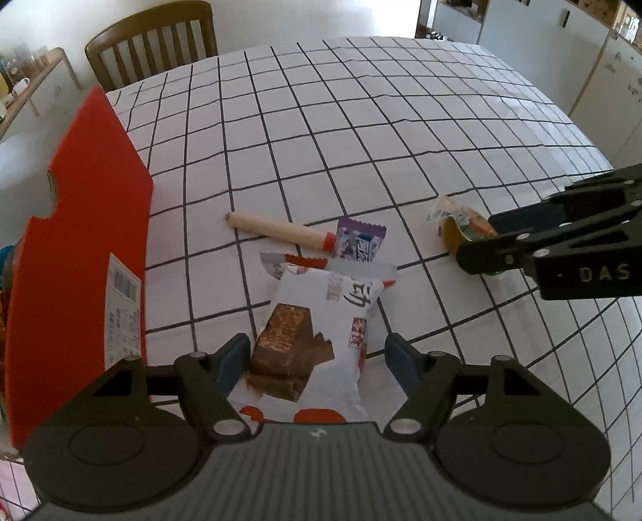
Find the distance between the purple candy wrapper and the camera. Report lengths in cm. No need to be exact. Say it as you would aloud.
seventeen centimetres

Check whether the width of the purple candy wrapper is under 1 centimetre.
no

